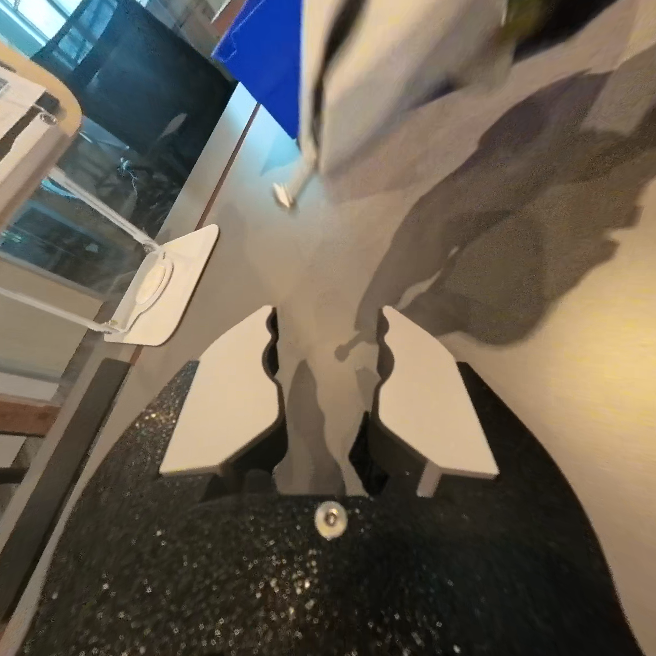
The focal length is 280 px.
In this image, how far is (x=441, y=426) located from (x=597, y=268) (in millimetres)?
101

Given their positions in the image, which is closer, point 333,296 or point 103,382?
point 333,296

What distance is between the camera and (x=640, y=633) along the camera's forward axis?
0.238 ft

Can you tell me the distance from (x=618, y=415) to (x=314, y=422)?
124mm

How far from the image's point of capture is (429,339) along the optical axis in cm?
10.3

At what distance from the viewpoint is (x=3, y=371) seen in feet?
8.20

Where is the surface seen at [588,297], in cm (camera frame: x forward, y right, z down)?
(10.8, 10.2, -1.2)

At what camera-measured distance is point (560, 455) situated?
95mm

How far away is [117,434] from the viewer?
278 mm

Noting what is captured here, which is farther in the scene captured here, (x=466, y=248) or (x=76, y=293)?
(x=76, y=293)

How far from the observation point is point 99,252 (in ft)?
10.66

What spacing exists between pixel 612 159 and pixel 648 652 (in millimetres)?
174

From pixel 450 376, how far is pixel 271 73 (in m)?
0.32

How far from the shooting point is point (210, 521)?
4.9 cm

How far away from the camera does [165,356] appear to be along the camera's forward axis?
0.29 m

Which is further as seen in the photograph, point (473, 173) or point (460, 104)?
point (460, 104)

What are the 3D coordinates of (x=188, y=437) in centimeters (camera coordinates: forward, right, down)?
(6.8, -3.4, 2.7)
